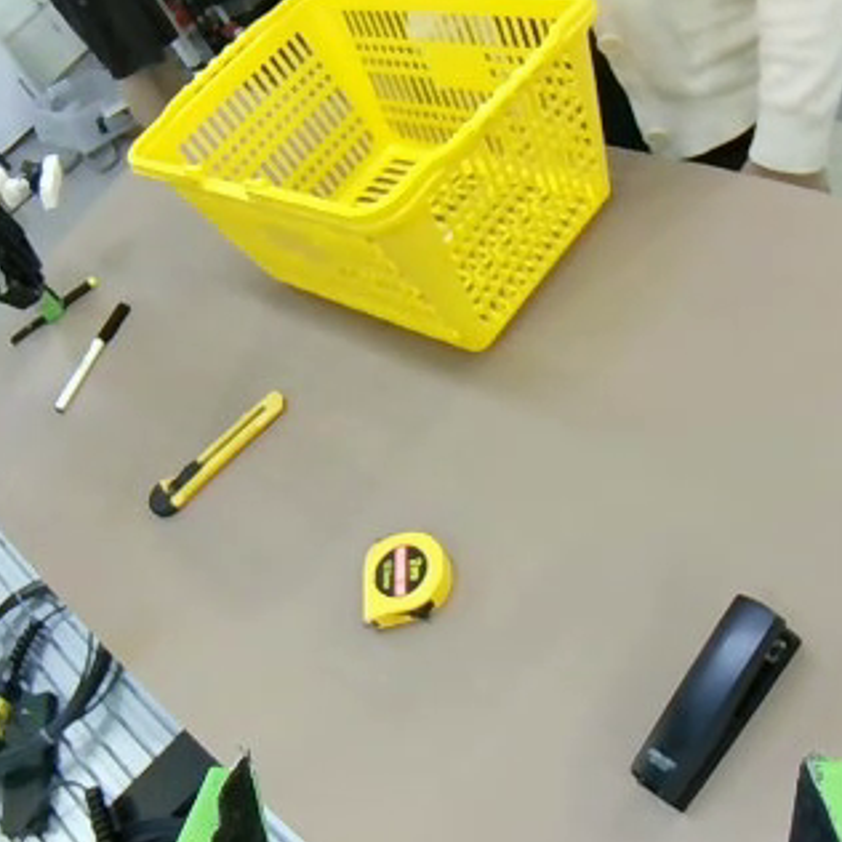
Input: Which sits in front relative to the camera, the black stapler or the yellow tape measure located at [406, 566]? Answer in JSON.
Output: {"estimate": "black stapler"}
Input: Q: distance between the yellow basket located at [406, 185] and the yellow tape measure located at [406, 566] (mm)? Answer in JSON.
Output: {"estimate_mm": 245}
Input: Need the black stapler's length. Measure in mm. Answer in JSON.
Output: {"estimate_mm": 113}
